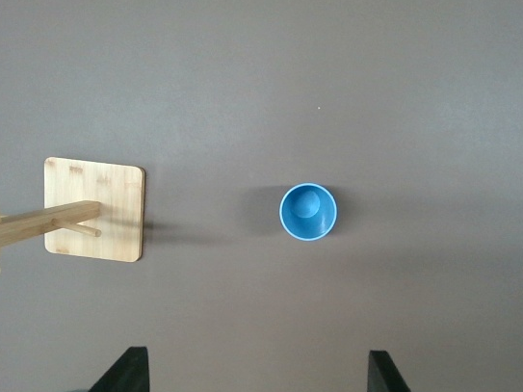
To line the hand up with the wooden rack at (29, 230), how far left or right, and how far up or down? 28.8 cm left, 3.7 cm up.
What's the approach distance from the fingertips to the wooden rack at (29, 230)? About 27.5 cm.
